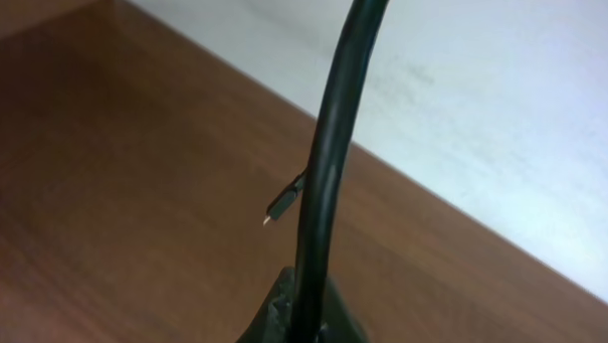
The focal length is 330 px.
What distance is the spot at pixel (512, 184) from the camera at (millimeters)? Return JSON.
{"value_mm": 492}

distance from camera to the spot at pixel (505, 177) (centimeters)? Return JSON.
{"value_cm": 48.8}

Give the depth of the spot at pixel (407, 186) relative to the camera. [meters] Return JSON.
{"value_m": 0.560}

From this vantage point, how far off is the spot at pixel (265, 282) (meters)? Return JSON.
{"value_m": 0.398}

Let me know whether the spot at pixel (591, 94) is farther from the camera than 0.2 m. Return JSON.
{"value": true}

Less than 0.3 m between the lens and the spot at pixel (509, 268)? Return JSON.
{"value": false}

